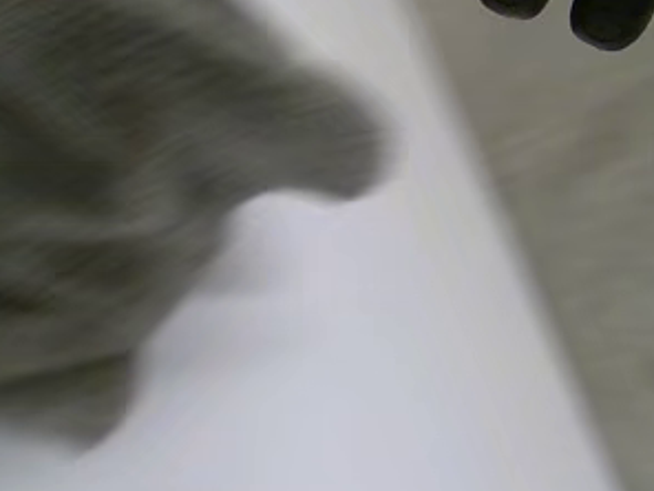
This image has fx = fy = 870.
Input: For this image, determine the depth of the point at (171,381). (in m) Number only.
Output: 0.322
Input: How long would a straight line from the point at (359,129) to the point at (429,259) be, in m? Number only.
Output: 0.283
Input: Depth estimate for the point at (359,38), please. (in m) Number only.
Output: 0.638
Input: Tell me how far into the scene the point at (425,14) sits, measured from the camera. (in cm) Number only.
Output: 74.6
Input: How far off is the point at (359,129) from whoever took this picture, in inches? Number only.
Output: 11.3
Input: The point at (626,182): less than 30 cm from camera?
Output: nope
